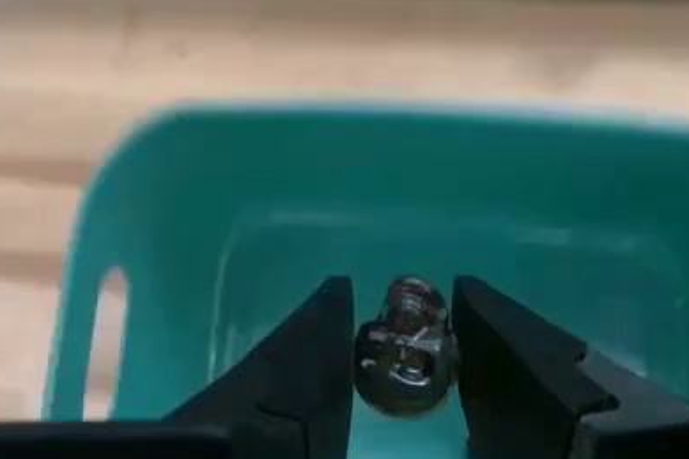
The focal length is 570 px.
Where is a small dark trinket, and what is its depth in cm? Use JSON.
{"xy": [402, 348], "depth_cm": 9.1}
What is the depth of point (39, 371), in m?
0.239
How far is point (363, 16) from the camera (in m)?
0.241
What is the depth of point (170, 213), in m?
0.193
